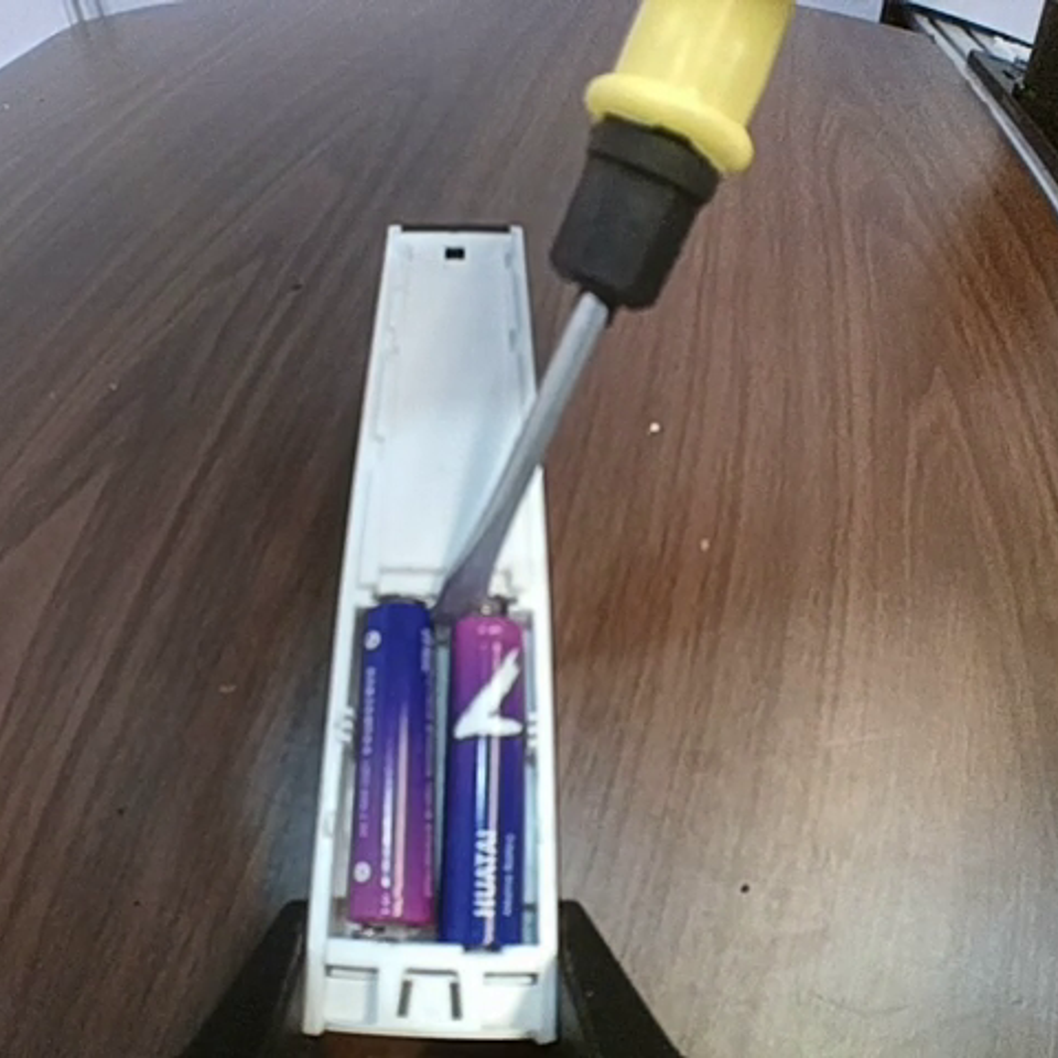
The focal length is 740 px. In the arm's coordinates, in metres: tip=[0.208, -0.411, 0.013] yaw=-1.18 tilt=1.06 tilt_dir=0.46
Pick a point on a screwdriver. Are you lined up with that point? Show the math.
Screwdriver: pixel (675, 104)
Going straight down, the gripper lands at: (429, 936)
Error right in the image ~ 0.033 m
Error up in the image ~ 0.058 m
Image right, in the arm's axes = (cos(yaw), sin(yaw)) = (cos(-1.18), sin(-1.18)) = (0.381, -0.925)
Image up, in the arm's axes = (-sin(yaw), cos(yaw)) = (0.925, 0.381)
Move = error right * image right + error up * image up = 0.033 * (0.381, -0.925) + 0.058 * (0.925, 0.381) = (0.066, -0.008) m
New position = tip + move = (0.208, -0.411) + (0.066, -0.008) = (0.274, -0.419) m
Length of the move = sqrt(0.066**2 + (-0.008)**2) = 0.066 m
Lined up (within 0.02 m)? 0.066 >= 0.02, so no
